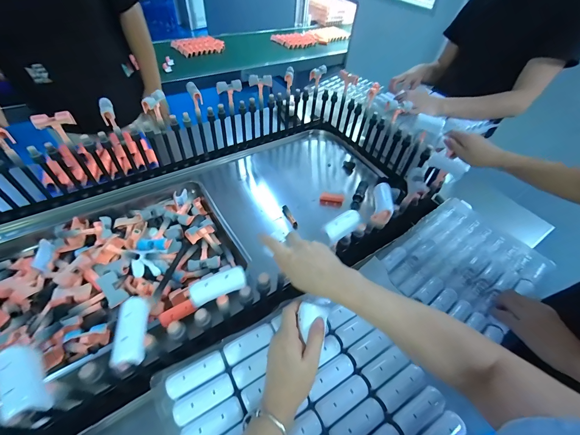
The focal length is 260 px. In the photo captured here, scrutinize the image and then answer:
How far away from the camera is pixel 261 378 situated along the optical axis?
1.183 ft

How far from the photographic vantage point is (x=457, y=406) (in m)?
0.354

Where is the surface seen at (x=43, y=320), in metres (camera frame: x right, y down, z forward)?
(-0.517, 0.216, 0.546)

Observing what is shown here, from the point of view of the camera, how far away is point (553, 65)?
2.454 feet

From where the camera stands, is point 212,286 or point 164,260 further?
point 164,260

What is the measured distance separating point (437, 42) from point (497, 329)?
163.0 cm

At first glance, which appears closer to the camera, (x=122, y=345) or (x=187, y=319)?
(x=122, y=345)

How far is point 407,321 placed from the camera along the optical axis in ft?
1.038

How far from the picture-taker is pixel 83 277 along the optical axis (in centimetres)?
61.2

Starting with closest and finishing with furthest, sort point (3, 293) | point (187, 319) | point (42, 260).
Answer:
point (187, 319), point (3, 293), point (42, 260)

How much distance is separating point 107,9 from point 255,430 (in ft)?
3.864

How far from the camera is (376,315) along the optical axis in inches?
13.03

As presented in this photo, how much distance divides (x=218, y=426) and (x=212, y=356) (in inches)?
3.23

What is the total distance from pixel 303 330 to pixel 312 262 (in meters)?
0.091

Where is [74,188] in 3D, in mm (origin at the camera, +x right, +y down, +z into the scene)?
(-641, -87, 773)

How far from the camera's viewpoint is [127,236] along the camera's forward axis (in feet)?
2.185

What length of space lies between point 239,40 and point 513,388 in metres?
2.307

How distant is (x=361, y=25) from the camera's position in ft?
6.060

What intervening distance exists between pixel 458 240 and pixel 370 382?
1.466 feet

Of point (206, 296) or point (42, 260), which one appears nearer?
point (206, 296)

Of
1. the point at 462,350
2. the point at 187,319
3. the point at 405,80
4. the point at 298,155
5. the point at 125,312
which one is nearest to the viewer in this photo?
the point at 462,350

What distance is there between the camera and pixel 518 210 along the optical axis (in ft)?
2.973

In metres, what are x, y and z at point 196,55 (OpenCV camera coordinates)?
(-0.619, -1.066, 1.720)
